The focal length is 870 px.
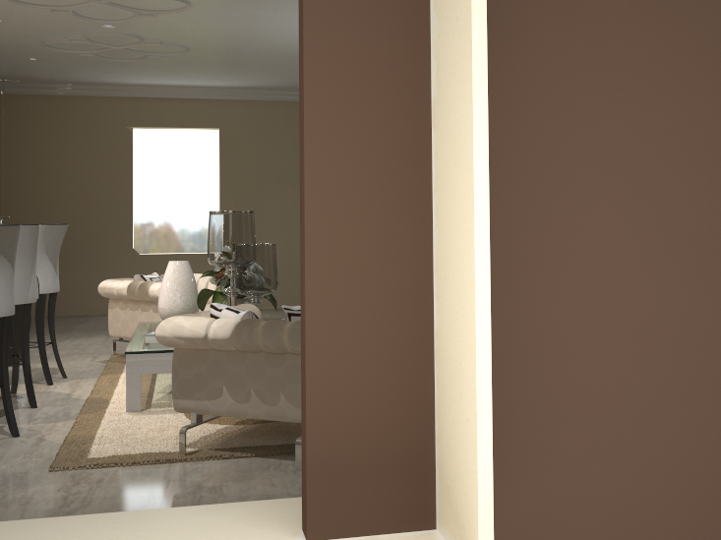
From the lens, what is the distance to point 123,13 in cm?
590

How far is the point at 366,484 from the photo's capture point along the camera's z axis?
3.05 ft

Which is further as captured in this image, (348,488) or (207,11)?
(207,11)

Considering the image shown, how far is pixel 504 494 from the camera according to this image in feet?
3.15

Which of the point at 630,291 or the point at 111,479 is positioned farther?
the point at 111,479

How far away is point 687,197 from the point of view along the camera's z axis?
987 mm

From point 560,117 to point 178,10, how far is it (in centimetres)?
527

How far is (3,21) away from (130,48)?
3.84ft

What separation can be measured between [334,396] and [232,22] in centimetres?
565

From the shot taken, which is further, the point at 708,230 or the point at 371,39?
the point at 708,230

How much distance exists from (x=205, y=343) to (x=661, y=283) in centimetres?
275

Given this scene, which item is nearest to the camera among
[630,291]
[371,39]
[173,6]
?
[371,39]

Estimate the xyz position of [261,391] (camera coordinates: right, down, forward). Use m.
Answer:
(-0.39, 0.47, 3.49)

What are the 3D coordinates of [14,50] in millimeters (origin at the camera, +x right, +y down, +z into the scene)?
(-2879, -1825, 7219)

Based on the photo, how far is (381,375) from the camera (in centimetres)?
93

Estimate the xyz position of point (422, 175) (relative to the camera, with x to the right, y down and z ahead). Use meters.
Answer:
(0.07, -0.10, 0.92)

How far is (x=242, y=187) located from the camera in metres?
9.38

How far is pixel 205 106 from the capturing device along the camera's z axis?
30.4 feet

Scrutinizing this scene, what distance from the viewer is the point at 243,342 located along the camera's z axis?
346 cm

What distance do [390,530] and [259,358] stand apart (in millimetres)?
2589

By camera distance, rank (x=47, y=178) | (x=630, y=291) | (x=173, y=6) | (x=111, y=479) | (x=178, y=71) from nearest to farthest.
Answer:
(x=630, y=291)
(x=111, y=479)
(x=173, y=6)
(x=178, y=71)
(x=47, y=178)

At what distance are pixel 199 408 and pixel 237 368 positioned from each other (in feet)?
0.82

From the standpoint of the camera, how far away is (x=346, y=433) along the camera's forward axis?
92cm
